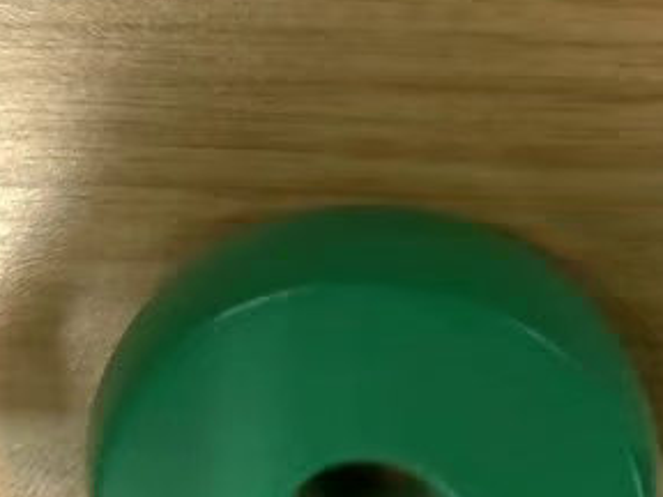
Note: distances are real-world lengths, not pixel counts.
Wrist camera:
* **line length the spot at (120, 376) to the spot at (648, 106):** 0.060 m
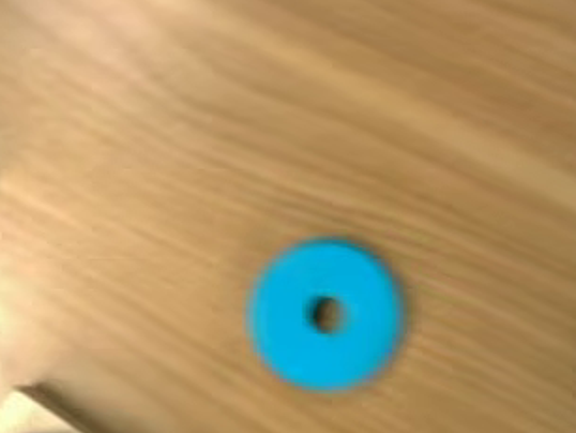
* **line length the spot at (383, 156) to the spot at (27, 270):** 0.163 m
